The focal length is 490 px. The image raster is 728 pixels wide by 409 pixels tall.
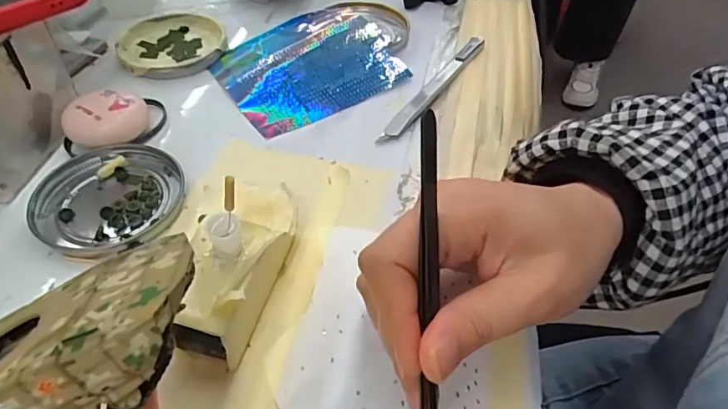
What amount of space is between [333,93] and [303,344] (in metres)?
0.191

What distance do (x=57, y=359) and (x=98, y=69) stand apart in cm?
31.9

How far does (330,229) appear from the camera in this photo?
0.889 feet

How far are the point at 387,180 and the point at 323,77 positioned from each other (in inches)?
4.22

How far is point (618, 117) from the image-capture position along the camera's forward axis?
0.287 meters

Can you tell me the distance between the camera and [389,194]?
0.944 feet

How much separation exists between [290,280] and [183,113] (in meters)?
0.161

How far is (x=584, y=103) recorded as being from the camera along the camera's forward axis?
65.30 inches

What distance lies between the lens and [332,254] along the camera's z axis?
0.259 metres

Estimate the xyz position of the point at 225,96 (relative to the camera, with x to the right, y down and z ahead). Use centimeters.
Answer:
(-9.8, -7.6, 34.6)

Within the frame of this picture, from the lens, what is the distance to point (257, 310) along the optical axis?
9.20 inches

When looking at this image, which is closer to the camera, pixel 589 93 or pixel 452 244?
pixel 452 244

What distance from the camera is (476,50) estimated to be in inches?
14.78

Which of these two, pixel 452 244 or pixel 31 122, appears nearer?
pixel 452 244

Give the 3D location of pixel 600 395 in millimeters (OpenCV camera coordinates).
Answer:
(176, 142, 367)

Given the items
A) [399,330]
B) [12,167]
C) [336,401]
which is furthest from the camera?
[12,167]

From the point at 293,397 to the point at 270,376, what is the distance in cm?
1.4

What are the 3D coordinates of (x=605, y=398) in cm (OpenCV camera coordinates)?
(17.6, 14.2, 36.0)

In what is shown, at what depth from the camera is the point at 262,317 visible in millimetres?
232

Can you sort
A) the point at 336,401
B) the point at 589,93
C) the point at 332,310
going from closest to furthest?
the point at 336,401 < the point at 332,310 < the point at 589,93

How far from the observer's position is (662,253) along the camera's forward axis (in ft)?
0.734

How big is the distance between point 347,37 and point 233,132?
0.121 metres

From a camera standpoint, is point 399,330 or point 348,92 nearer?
point 399,330
